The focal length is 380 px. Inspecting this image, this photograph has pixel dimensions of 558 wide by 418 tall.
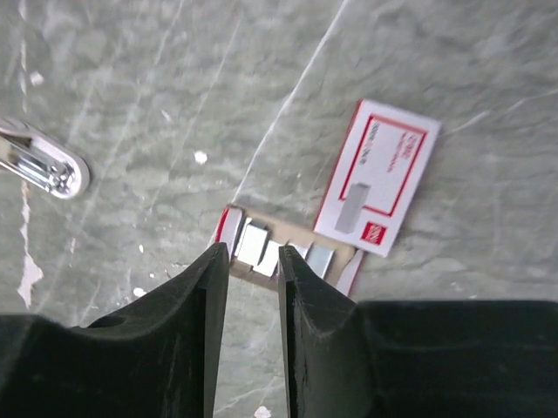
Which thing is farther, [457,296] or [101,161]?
[101,161]

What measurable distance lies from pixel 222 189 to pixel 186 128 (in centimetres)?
3.9

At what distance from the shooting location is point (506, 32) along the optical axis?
16.9cm

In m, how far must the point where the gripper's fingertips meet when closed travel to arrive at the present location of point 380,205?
0.070

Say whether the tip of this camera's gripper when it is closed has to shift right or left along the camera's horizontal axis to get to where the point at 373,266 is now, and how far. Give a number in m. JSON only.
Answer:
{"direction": "right", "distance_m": 0.060}

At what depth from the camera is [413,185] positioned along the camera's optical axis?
0.584 ft

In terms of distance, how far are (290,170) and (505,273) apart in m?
0.118

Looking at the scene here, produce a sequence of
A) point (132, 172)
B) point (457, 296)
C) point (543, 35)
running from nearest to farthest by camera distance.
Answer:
point (543, 35) → point (457, 296) → point (132, 172)

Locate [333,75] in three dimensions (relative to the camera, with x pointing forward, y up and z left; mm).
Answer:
(187, 66, -27)

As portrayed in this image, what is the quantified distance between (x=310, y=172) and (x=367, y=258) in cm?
5.4

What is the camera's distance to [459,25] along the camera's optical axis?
6.78 inches

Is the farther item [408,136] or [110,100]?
[110,100]

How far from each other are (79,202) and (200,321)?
6.84 inches

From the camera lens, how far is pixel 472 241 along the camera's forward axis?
0.189 m

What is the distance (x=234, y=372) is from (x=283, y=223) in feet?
0.328

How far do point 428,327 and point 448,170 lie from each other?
0.170 metres

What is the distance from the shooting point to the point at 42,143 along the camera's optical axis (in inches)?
8.41

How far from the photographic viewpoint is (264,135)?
19.9 cm

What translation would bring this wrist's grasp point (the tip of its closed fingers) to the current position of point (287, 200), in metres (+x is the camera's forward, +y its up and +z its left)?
(0.054, 0.022, -0.015)

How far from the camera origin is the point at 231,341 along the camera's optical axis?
227mm

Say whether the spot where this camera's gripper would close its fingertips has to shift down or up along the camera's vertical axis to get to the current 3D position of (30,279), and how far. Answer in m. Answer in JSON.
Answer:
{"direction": "down", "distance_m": 0.029}

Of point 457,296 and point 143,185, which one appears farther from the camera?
point 143,185

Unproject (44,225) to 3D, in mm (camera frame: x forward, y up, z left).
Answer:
(237, -11, 151)

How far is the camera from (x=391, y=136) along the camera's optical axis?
174 millimetres

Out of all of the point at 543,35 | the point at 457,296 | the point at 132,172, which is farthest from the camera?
the point at 132,172

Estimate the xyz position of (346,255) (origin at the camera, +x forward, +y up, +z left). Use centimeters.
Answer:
(20.2, -2.5, -3.6)

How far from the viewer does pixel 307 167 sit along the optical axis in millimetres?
198
